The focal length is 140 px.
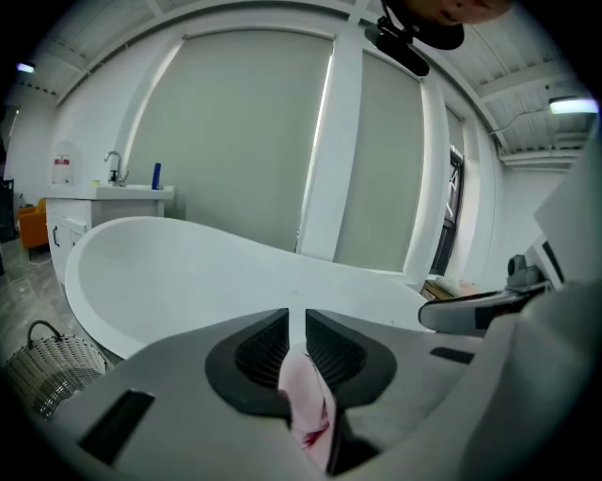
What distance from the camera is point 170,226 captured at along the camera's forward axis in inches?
20.16

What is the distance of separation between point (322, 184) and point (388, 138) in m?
0.758

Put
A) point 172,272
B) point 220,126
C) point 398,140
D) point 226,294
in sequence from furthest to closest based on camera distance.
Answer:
point 398,140 > point 220,126 > point 226,294 > point 172,272

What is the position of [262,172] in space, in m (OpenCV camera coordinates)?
(-0.241, -0.433, 0.849)

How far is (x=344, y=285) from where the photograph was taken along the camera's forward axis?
81.2cm

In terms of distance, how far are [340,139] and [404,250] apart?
105.1 cm

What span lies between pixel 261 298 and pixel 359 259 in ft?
2.548

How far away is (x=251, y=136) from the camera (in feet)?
2.582

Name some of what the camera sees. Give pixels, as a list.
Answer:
- tap (118,177)

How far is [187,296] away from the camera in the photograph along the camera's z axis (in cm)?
53.7

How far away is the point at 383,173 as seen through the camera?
933 millimetres

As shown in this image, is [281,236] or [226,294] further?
[281,236]

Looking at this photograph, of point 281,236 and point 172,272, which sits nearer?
point 172,272

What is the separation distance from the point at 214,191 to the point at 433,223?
1.641 metres

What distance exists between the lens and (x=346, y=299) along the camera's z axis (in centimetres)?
81.3

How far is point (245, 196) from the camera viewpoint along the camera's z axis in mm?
866

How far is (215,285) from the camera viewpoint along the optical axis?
635 mm

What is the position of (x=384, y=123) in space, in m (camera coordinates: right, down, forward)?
(0.662, -0.922, 0.843)
